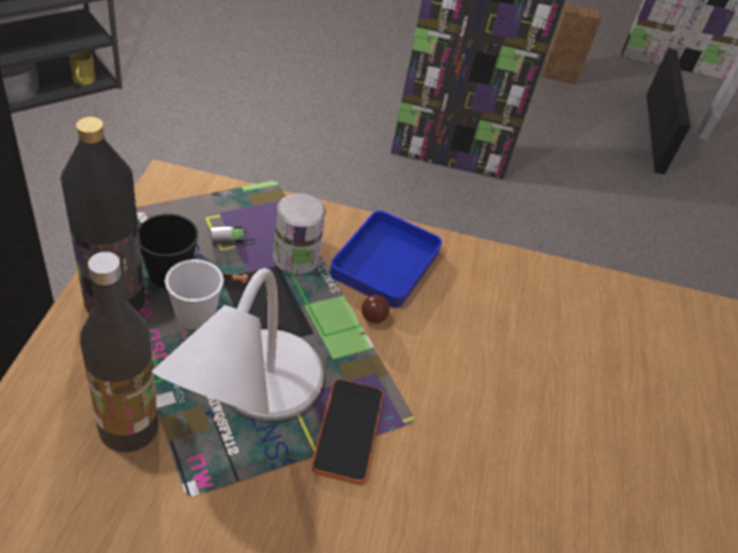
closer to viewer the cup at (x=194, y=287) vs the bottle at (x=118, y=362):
the bottle
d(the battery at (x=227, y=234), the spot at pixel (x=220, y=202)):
11 centimetres
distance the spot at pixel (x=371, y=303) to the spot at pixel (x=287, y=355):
15 centimetres
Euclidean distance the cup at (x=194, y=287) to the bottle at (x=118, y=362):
30 centimetres
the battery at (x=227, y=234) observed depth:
120 centimetres
